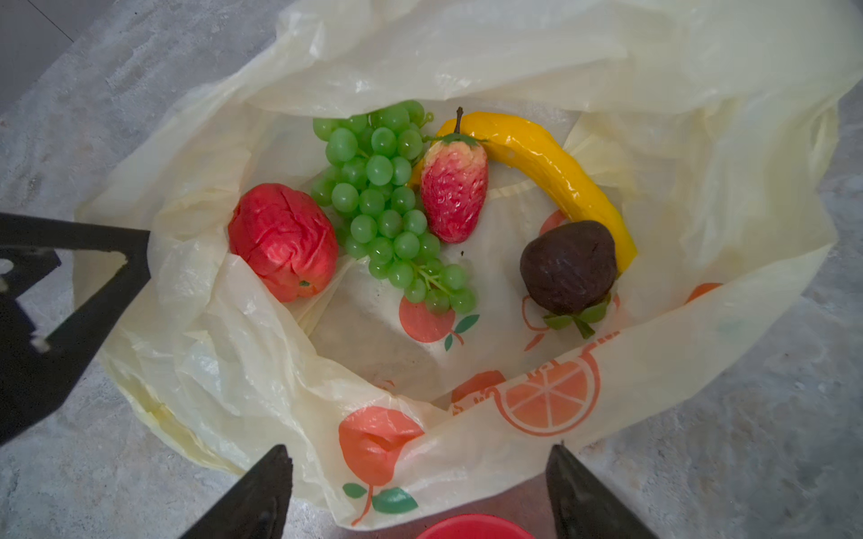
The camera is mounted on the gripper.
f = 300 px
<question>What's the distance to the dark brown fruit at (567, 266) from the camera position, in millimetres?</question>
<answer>Approx. 190 millimetres.</answer>
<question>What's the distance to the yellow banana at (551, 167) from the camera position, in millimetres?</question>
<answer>Approx. 230 millimetres.</answer>
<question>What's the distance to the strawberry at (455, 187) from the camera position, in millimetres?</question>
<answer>Approx. 211 millimetres.</answer>
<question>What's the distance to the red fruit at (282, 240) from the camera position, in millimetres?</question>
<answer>Approx. 184 millimetres.</answer>
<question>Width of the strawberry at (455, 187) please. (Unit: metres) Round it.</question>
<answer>Approx. 0.05 metres.</answer>
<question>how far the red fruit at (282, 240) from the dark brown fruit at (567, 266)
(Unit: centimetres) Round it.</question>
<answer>Approx. 18 centimetres.</answer>
